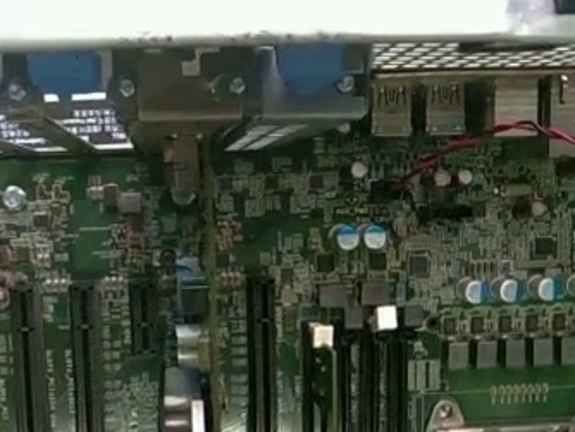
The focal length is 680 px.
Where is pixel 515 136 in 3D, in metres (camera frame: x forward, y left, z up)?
(0.227, -0.071, 0.025)

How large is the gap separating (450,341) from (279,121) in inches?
5.72

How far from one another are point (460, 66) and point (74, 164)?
0.421 ft

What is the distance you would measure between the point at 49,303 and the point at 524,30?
184 mm

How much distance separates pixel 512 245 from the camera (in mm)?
259

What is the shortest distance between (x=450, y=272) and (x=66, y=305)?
13.9 cm

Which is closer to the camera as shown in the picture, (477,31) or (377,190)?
(477,31)

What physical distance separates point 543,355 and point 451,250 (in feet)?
0.165

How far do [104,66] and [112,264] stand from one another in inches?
4.92

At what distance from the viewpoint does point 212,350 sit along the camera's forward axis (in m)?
0.168

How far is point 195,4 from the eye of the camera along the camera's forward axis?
0.284 feet

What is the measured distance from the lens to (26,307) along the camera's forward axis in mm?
218

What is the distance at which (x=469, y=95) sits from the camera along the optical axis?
0.239 metres

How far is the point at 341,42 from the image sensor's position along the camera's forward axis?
0.303 ft

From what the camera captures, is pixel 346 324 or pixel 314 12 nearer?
pixel 314 12

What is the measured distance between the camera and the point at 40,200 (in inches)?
8.98

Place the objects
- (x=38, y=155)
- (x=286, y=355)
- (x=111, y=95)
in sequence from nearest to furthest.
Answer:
(x=111, y=95) < (x=38, y=155) < (x=286, y=355)

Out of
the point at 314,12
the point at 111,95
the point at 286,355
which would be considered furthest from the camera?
the point at 286,355

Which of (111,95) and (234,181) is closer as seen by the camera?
(111,95)

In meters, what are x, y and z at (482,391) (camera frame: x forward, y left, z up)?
(0.259, -0.071, -0.065)

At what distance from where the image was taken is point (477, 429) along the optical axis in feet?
0.840

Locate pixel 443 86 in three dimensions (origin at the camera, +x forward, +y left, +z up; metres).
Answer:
(0.233, -0.050, 0.042)

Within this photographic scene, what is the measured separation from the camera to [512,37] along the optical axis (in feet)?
0.315
